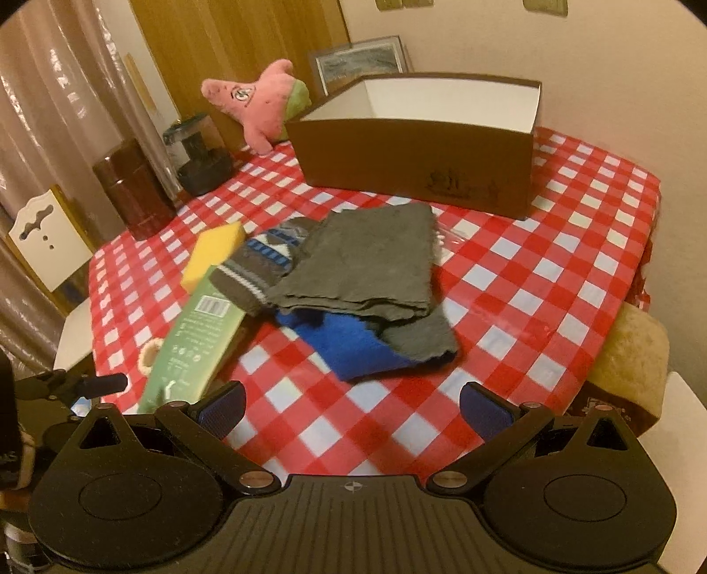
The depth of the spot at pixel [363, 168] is 42.1 cm.
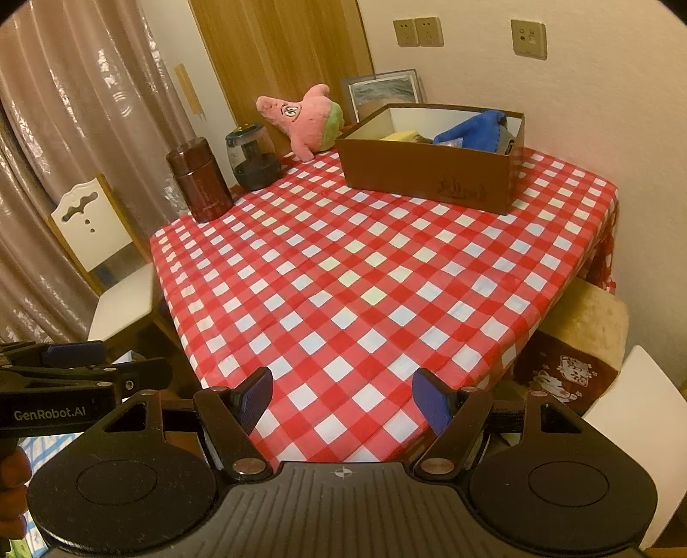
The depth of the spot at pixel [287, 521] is 4.2 cm.
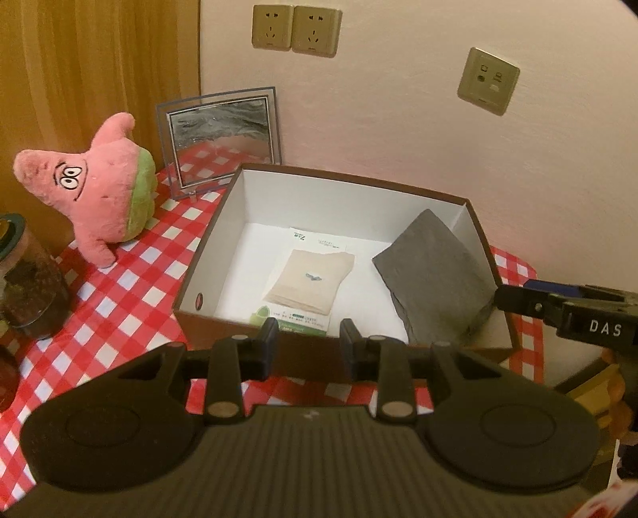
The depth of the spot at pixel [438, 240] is 37.2 cm.
